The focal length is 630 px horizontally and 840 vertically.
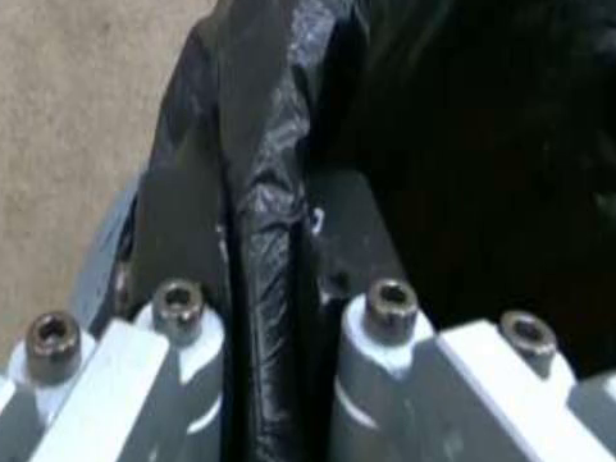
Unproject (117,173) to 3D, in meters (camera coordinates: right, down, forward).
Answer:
(-0.182, -0.041, 0.580)

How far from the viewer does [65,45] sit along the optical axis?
60.5 cm

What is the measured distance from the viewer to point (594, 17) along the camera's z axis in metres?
0.195

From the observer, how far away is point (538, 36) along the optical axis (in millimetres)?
197

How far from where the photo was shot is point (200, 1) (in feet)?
2.301

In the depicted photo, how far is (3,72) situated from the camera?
22.17 inches

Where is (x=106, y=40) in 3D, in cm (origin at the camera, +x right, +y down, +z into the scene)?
(-21.1, -15.0, 62.8)

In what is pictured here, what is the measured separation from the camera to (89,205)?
0.556 metres

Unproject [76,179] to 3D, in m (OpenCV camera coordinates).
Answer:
(-0.216, -0.035, 0.559)

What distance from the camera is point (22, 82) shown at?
568mm

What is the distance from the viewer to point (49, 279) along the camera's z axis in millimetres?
515

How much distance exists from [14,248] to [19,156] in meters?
0.071

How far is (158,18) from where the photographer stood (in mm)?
669
